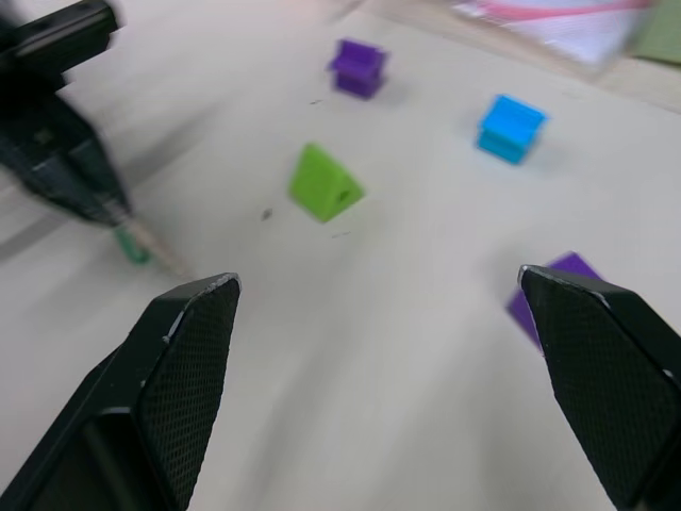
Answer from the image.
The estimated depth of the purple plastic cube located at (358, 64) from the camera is 28 centimetres.
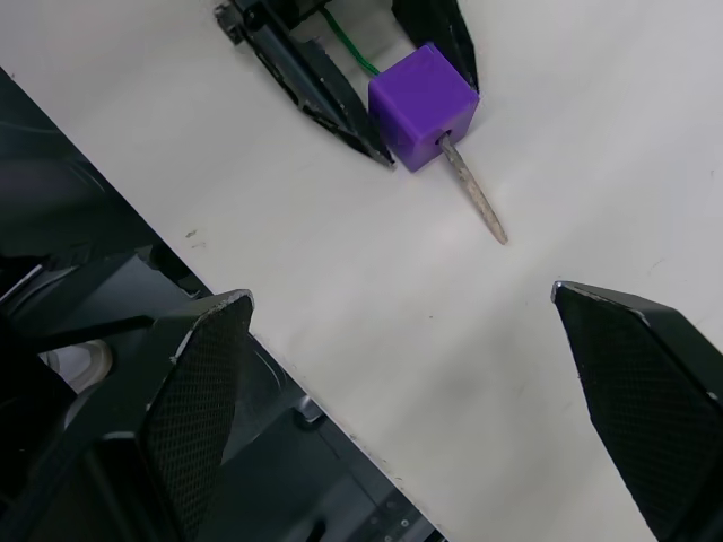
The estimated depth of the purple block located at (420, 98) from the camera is 16 centimetres.
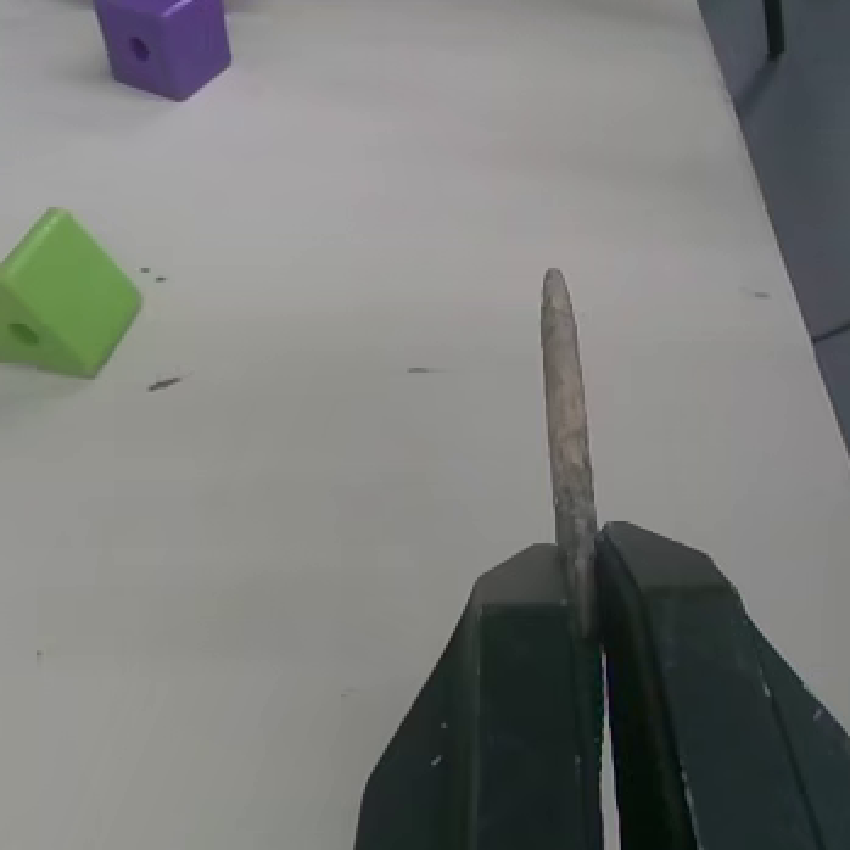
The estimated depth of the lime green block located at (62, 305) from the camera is 23 centimetres.
